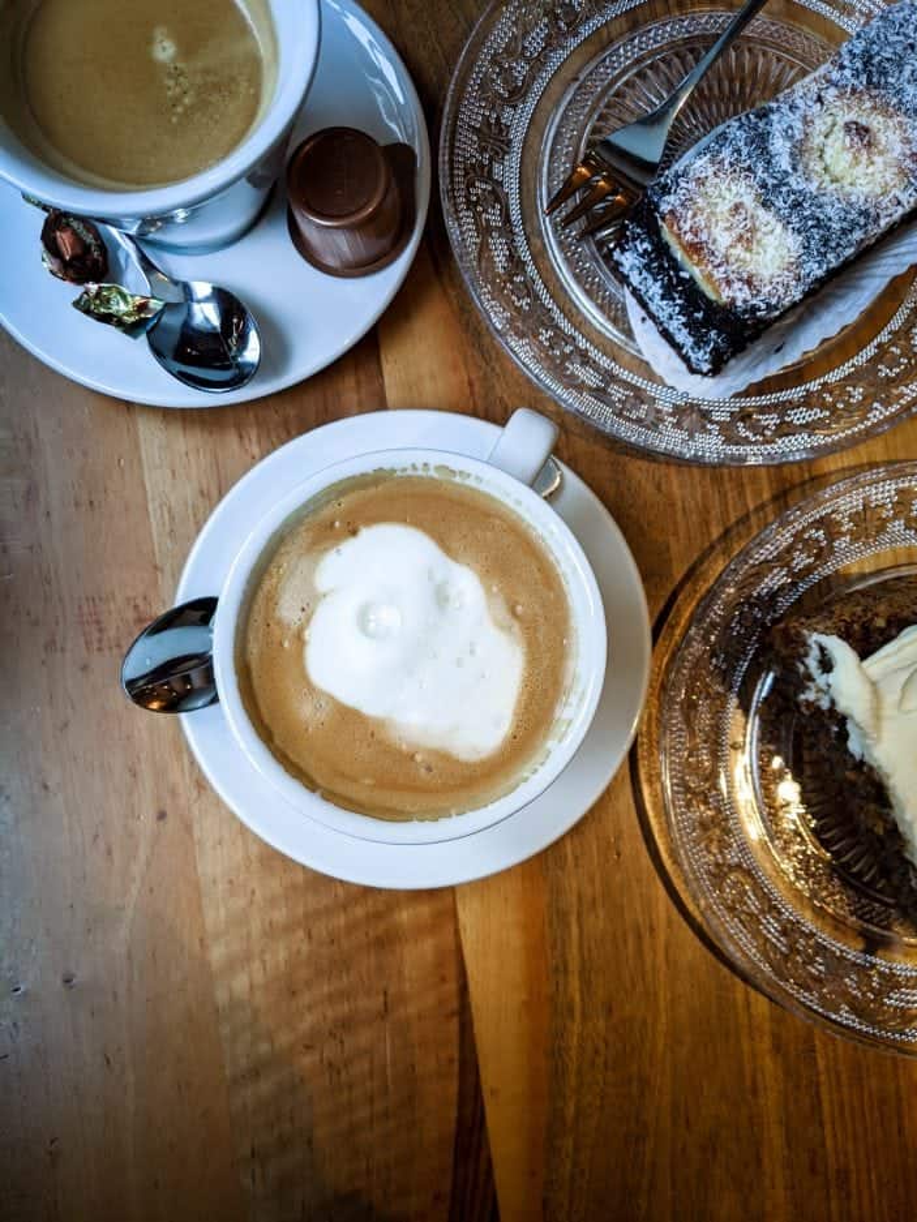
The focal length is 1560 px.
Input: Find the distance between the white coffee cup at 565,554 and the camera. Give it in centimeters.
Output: 45.2 cm
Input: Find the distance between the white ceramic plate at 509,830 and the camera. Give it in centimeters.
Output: 48.2 cm
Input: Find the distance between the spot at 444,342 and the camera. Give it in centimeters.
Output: 50.9 cm
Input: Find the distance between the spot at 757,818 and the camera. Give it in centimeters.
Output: 51.6 cm
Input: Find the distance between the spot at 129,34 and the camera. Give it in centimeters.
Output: 46.4 cm
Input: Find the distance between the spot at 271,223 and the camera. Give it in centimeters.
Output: 49.1 cm
